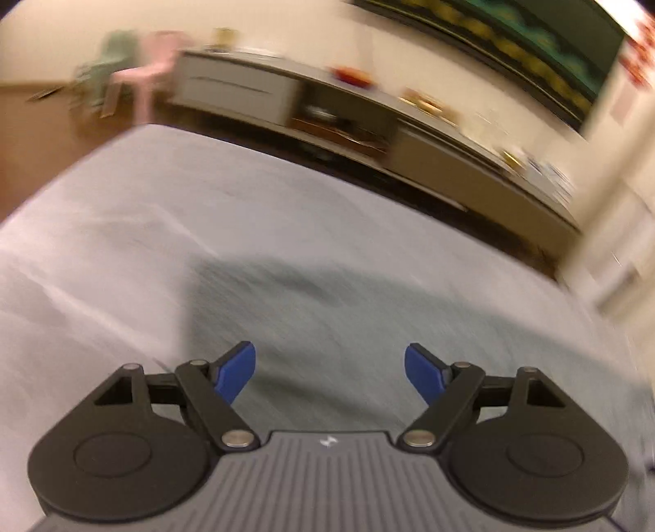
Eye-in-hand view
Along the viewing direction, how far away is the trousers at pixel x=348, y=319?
Around 262mm.
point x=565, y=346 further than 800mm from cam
nope
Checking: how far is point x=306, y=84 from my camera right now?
It's 1207mm away.
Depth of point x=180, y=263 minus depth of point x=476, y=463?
The gap is 189mm.
